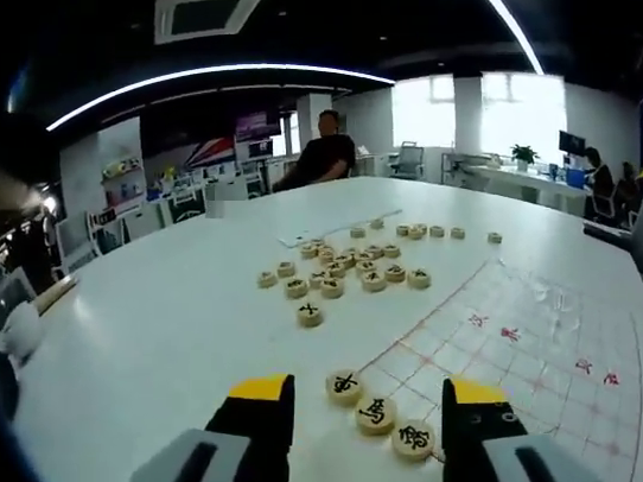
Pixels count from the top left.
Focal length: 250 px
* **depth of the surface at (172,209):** 4.2 m
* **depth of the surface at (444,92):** 4.1 m
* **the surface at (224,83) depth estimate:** 4.1 m
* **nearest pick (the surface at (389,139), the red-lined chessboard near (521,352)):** the red-lined chessboard near (521,352)
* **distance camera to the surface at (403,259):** 0.3 m
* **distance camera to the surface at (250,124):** 2.9 m
